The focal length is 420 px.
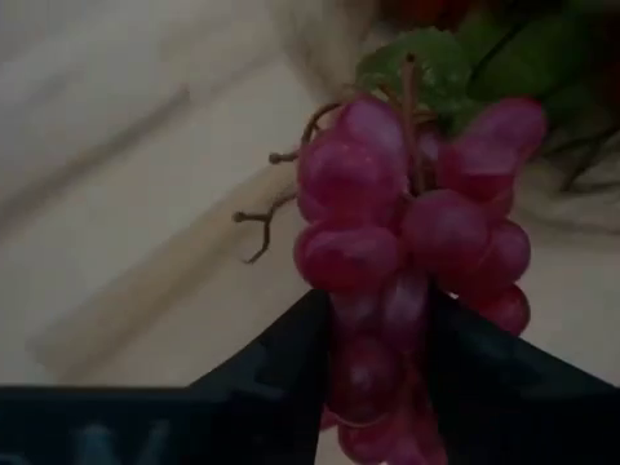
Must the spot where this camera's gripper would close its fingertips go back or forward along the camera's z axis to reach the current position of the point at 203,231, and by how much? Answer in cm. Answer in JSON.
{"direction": "forward", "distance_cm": 7.5}

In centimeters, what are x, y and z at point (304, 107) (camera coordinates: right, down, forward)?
(-0.2, -5.7, 19.4)

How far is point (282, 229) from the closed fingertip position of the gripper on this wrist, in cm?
8.7

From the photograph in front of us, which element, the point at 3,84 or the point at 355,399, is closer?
the point at 355,399

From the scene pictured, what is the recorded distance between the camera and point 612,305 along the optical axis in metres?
0.20

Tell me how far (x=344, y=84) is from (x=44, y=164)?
13.1cm

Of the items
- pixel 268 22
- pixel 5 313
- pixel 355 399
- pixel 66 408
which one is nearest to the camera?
pixel 66 408

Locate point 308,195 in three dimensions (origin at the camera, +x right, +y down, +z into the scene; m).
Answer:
(0.000, -0.008, 0.092)

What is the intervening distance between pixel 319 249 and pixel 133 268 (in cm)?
12.2

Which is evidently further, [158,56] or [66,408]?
[158,56]

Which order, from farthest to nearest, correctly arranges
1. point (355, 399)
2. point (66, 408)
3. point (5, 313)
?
point (5, 313)
point (355, 399)
point (66, 408)

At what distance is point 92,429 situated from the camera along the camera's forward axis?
36mm

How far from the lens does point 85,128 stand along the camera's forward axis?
182mm

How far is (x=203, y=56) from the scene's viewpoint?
0.623 feet

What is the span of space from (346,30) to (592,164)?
0.14 metres

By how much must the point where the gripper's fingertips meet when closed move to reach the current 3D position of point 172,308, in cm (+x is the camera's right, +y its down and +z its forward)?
(-7.5, 1.2, 7.1)

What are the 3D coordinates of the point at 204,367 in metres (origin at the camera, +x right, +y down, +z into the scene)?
(-0.044, 0.057, 0.178)

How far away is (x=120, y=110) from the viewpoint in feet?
0.60

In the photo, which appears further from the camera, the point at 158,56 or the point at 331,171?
the point at 158,56

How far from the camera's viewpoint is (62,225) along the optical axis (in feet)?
0.58

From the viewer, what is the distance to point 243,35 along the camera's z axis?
0.19 metres

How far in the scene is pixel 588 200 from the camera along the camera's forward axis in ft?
0.66

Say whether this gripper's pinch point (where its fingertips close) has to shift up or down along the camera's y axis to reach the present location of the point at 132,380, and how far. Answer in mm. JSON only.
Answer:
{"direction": "down", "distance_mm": 41}

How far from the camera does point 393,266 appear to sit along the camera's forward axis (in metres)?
0.08

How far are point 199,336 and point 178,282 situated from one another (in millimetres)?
25

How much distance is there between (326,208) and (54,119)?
0.15 metres

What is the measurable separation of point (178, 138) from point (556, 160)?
181 millimetres
